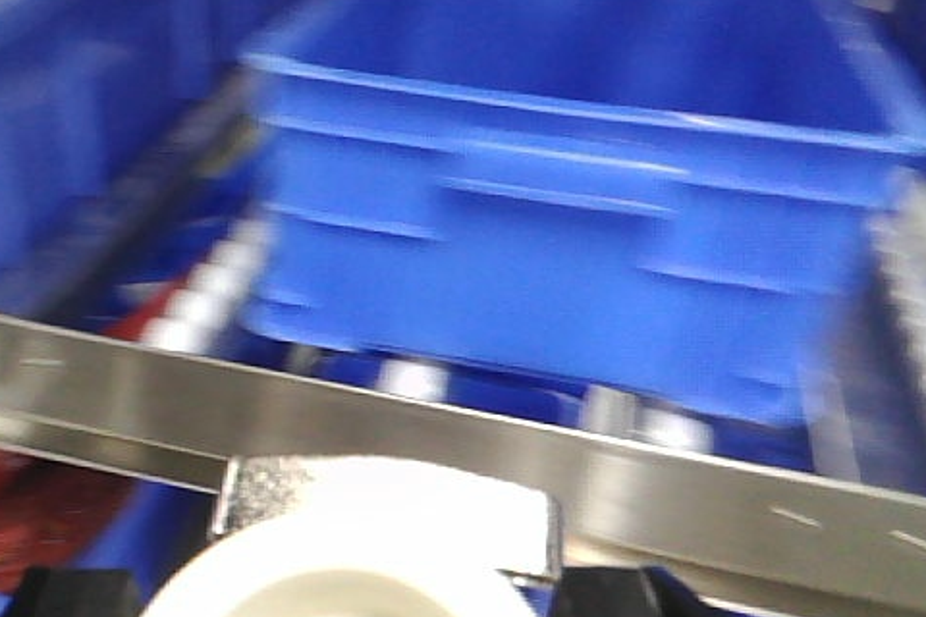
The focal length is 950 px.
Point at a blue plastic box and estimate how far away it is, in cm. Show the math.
Position in the image: (602, 164)
Endpoints: (261, 98), (883, 206)
Apparent span = √((883 − 261)² + (206 − 98)²) = 631 px
Physical span ≈ 29.6 cm
Depth = focal length × physical span ÷ apparent span = 950 × 29.6 ÷ 631 = 44.6 cm
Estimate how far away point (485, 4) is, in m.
0.799
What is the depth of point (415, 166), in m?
0.477
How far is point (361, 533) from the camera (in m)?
0.110
